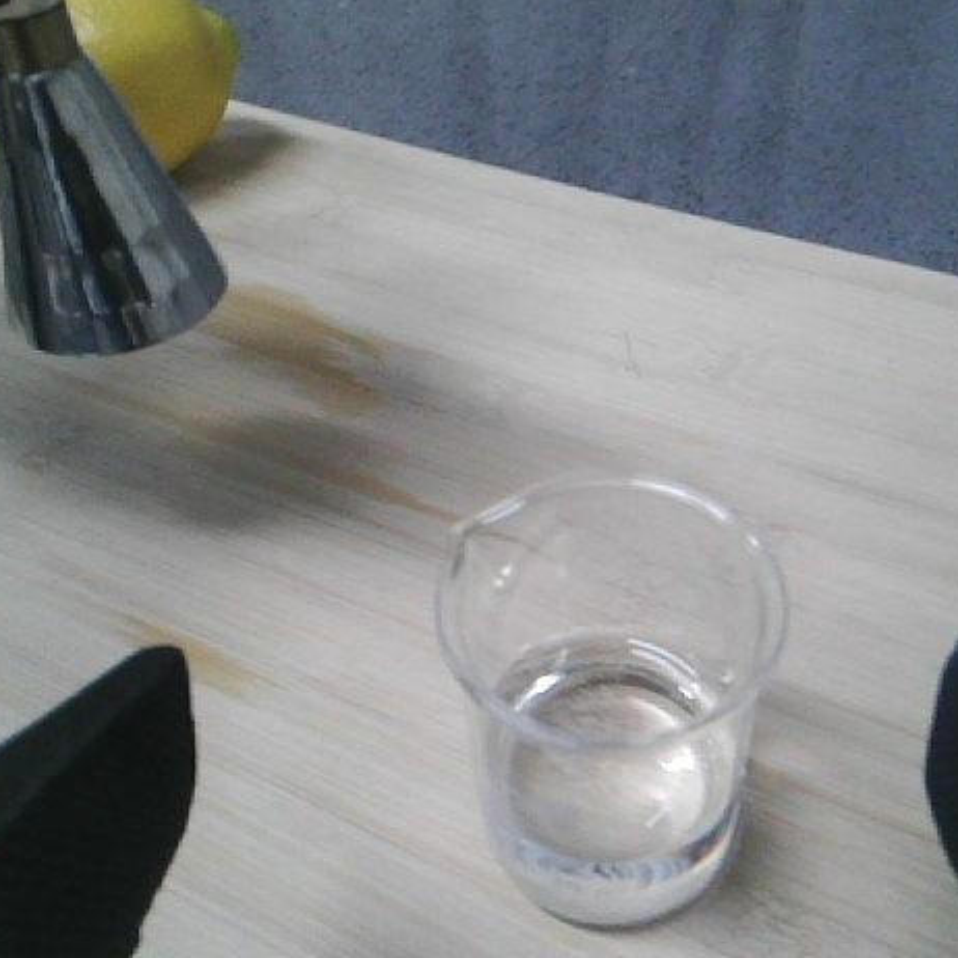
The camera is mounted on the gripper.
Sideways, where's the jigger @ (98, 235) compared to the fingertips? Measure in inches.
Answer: 3.4 in to the left
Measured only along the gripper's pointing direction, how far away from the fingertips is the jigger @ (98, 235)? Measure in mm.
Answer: 90 mm
